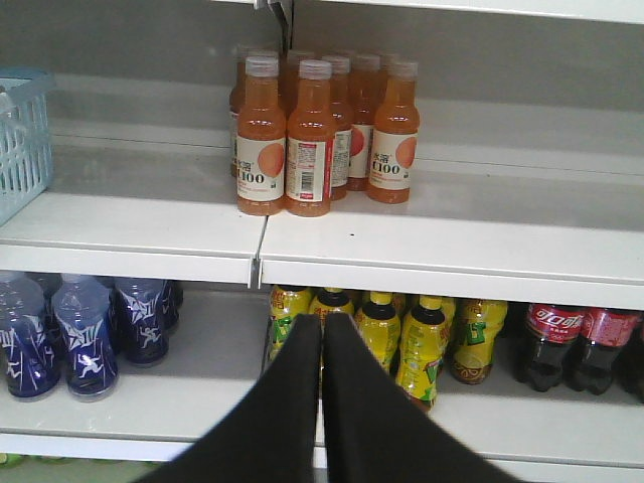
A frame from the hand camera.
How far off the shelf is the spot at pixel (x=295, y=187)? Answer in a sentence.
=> It's 4.0 centimetres up.
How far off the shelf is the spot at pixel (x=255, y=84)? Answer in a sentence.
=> It's 16.9 centimetres up.
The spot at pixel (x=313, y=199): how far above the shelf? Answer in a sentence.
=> Its height is 2.5 centimetres.
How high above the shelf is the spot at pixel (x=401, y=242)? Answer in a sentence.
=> Its height is 0.0 centimetres.
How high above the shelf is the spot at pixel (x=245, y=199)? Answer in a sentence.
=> Its height is 1.8 centimetres.
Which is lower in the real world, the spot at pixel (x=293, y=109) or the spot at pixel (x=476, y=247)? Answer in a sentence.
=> It's the spot at pixel (x=476, y=247).
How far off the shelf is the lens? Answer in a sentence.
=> It's 29.7 centimetres up.
